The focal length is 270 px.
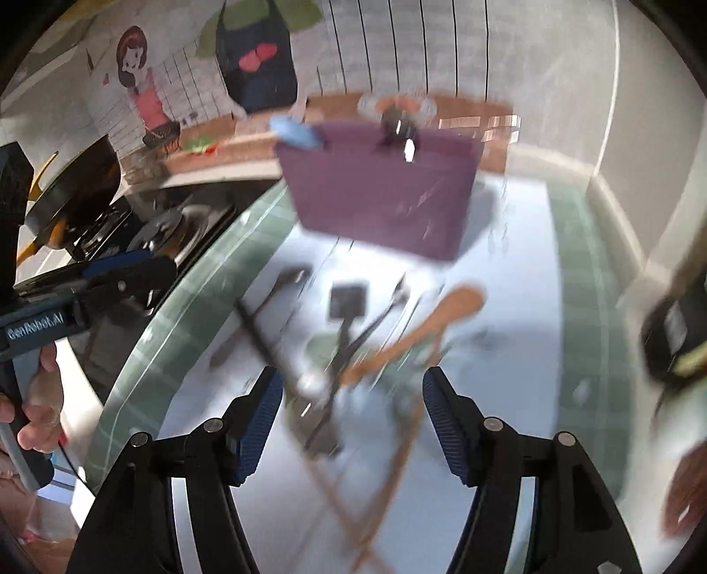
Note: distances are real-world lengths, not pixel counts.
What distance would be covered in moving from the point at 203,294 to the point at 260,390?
0.696 ft

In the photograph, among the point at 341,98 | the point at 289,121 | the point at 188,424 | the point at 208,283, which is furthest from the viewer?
the point at 341,98

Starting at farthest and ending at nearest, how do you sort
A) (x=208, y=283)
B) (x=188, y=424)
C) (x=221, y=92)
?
(x=221, y=92) > (x=208, y=283) > (x=188, y=424)

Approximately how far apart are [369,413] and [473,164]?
0.191m

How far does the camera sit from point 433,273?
0.798 ft

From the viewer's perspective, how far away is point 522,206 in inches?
10.95

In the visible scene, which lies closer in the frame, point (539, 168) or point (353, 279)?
point (353, 279)

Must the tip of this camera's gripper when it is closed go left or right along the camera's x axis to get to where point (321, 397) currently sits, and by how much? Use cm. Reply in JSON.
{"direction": "left", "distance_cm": 2.4}

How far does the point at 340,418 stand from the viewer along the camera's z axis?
0.586 ft

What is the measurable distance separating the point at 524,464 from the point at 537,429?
12.9 centimetres

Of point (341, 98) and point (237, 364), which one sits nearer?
point (237, 364)

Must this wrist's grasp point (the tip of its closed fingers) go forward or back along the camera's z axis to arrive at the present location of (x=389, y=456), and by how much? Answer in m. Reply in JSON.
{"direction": "forward", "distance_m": 0.029}

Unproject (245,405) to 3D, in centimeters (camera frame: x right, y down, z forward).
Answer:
(-3.6, 3.6, 8.2)

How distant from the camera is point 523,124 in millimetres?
255

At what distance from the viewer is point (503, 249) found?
0.248 meters

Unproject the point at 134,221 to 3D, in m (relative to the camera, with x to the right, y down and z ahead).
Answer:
(-0.504, -0.183, 0.462)

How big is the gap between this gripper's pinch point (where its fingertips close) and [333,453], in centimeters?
7.7

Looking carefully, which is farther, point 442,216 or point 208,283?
point 208,283

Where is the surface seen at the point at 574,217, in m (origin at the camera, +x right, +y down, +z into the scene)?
(0.277, -0.103, 0.242)

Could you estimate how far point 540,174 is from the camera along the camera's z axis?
0.288 meters

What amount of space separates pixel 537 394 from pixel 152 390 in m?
0.333

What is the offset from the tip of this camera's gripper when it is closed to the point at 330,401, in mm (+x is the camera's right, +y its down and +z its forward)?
(-17, 37, 59)

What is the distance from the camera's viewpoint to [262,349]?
0.222m

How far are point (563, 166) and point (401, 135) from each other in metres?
0.256

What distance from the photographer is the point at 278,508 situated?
5.58 inches

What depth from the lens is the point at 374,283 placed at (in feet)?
0.808

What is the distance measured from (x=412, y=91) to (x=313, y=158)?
0.218 m
